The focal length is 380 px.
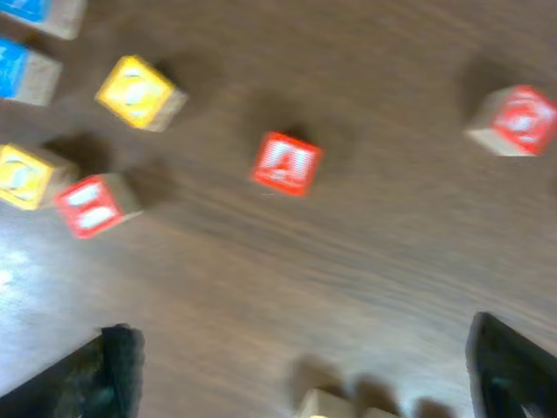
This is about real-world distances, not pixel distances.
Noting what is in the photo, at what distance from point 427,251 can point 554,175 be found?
9.8cm

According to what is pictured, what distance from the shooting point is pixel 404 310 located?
0.26m

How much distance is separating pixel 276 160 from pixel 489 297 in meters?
0.18

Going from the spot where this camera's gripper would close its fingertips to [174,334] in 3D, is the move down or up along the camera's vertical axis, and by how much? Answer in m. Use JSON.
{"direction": "down", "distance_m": 0.055}

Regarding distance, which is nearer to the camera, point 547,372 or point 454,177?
point 547,372

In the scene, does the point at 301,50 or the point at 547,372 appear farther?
the point at 301,50

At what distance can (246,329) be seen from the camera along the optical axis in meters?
0.27

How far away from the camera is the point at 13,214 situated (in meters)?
0.26

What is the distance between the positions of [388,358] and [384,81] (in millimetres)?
190

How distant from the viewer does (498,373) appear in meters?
0.08

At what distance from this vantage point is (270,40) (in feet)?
0.79

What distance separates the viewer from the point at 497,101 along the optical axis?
22.4 cm

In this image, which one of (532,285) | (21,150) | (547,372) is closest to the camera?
(547,372)

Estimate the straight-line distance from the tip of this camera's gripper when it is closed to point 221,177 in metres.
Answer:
0.17

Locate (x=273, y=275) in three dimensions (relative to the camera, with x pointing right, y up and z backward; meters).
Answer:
(-0.003, -0.046, -0.260)

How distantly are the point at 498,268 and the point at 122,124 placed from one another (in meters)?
0.27

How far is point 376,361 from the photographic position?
0.870 feet

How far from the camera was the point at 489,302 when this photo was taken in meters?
0.26

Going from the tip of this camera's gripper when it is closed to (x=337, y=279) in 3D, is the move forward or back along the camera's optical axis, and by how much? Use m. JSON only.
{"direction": "forward", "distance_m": 0.164}

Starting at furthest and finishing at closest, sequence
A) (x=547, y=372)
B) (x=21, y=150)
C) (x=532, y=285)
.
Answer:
(x=532, y=285) > (x=21, y=150) > (x=547, y=372)

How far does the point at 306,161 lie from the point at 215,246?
89 millimetres

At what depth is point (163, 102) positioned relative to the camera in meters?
0.22

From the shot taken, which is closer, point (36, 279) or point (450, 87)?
point (450, 87)

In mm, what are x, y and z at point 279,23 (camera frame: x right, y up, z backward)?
(1, 118, -239)

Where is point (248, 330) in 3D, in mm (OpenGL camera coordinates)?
(-21, -85, -266)

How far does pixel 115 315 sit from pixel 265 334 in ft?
0.35

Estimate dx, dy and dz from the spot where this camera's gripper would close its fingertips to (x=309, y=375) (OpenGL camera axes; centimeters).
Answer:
(1.9, -8.5, -17.3)
